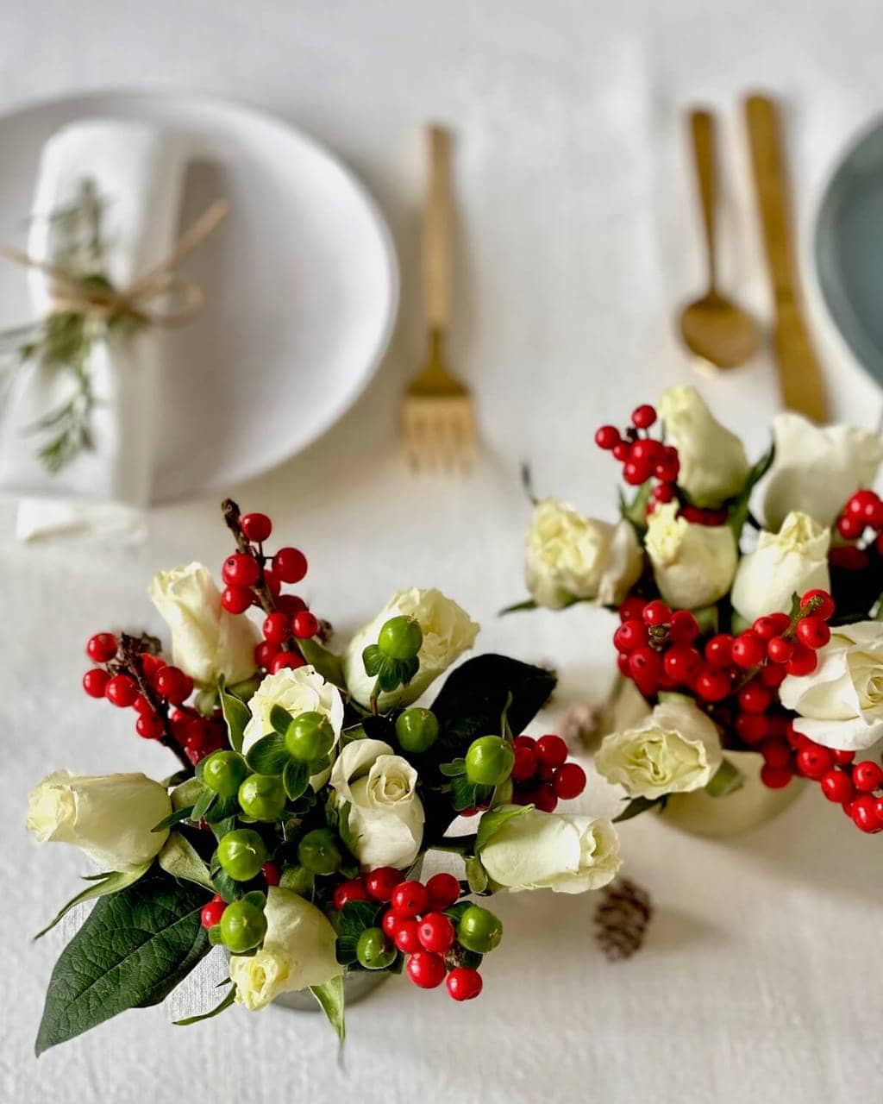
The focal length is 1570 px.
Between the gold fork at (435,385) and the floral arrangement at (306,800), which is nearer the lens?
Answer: the floral arrangement
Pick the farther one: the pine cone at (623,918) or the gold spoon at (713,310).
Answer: the gold spoon
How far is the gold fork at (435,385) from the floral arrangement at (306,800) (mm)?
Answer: 299 millimetres
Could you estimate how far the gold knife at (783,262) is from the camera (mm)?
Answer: 793 millimetres
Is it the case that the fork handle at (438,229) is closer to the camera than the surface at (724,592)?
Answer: no
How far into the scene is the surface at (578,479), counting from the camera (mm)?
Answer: 743 millimetres
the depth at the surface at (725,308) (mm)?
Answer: 780 millimetres
